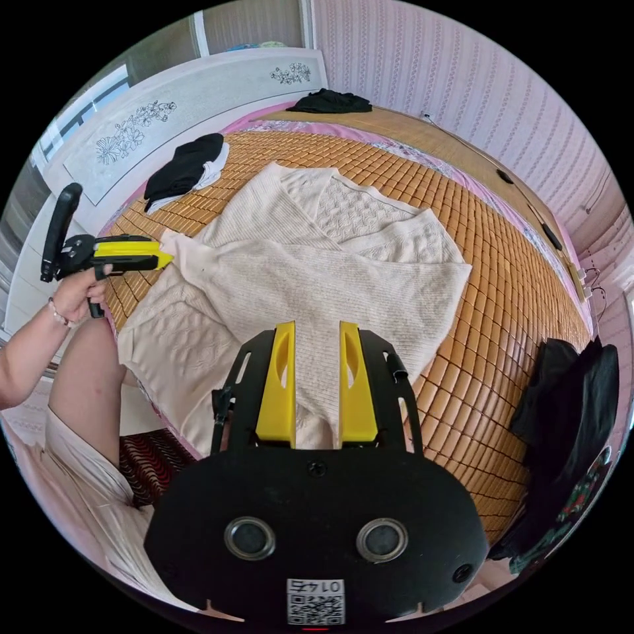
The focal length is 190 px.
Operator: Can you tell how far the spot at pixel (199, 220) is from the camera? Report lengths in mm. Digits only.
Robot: 302
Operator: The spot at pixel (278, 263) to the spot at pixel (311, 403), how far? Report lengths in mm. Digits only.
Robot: 191
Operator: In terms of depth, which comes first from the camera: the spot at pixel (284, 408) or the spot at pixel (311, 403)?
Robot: spot at pixel (284, 408)
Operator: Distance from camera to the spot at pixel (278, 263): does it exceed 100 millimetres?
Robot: yes
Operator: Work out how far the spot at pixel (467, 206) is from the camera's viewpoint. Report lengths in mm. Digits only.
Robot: 327
